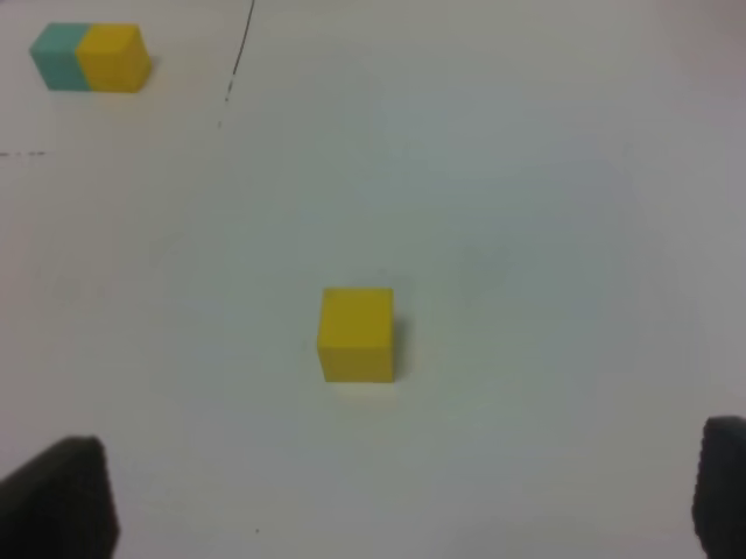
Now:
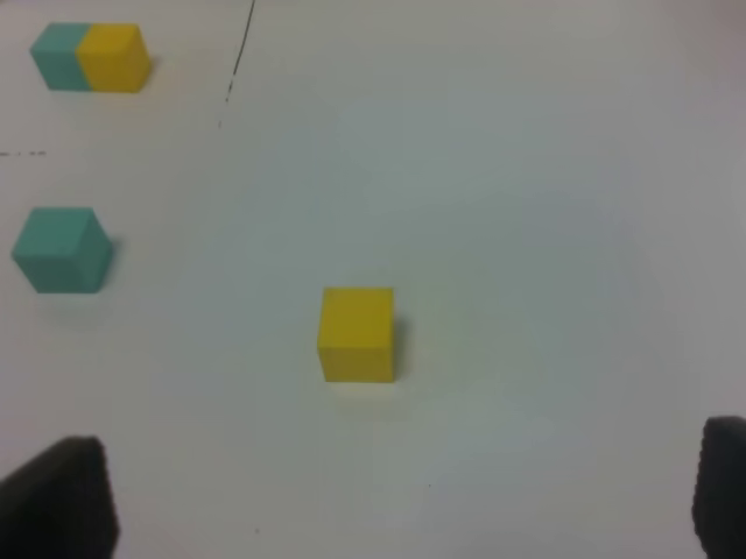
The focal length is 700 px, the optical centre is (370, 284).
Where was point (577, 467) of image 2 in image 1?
[578, 467]
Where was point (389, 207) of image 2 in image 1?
[389, 207]
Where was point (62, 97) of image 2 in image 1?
[61, 97]
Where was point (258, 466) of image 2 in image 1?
[258, 466]
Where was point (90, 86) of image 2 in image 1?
[89, 86]
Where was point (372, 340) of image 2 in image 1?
[372, 340]
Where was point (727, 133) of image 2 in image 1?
[728, 132]
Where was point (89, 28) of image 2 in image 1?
[88, 28]
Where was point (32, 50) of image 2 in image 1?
[31, 50]
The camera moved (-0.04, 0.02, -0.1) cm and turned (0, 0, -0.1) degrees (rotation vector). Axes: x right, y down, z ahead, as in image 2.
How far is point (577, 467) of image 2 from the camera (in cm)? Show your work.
In image 1: (578, 467)
Lens distortion: small
Corrected for the turn = (578, 467) rotated by (0, 0, 0.1) degrees = (578, 467)
Parallax in x = 578 − 577 = 1 px, too small to triangulate
Depth ≈ 36.3 cm
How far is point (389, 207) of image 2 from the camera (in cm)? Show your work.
In image 1: (389, 207)
Lens distortion: small
Corrected for the turn = (389, 207) rotated by (0, 0, 0.1) degrees = (389, 207)
Parallax in x = 389 − 389 = 0 px, too small to triangulate
Depth ≈ 49.4 cm
